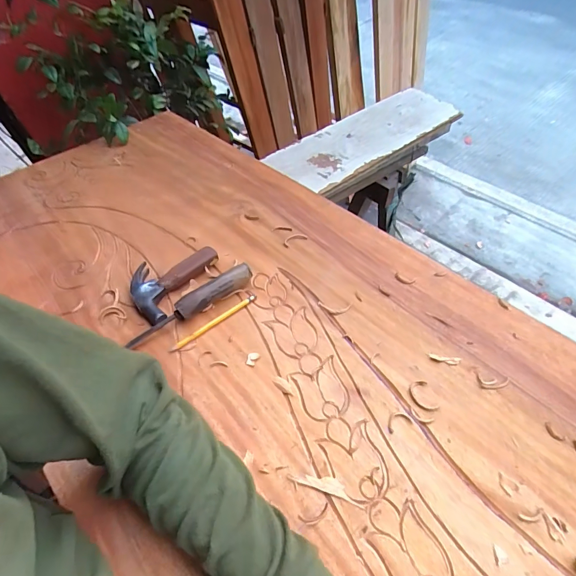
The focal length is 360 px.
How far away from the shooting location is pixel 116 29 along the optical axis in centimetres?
89.2

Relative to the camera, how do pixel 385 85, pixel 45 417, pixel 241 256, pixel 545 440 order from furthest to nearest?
pixel 385 85
pixel 241 256
pixel 545 440
pixel 45 417

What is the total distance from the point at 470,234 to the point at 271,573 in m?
2.167

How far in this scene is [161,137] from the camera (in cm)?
86.7

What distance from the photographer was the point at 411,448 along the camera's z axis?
1.344 ft

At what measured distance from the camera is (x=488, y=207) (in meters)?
2.149

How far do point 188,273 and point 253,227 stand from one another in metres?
0.160

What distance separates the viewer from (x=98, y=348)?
0.295 m

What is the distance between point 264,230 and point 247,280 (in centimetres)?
13.3

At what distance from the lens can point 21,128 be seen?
1.083 metres

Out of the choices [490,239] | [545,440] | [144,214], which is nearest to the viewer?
[545,440]

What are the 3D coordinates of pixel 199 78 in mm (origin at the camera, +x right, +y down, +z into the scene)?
(-275, -653, 1128)

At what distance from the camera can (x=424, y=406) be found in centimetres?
44.0

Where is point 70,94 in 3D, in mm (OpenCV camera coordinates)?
(-499, -441, 822)

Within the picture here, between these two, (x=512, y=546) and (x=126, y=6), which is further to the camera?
(x=126, y=6)

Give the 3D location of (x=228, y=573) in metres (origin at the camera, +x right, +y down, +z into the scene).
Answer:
(-0.047, 0.225, 0.283)

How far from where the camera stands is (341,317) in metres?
0.526

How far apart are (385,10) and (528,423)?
1.604 metres

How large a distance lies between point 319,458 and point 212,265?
33.4 centimetres

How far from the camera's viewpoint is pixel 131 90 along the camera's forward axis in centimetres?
99.7

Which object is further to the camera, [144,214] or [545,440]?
[144,214]

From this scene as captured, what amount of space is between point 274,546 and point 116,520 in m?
0.189
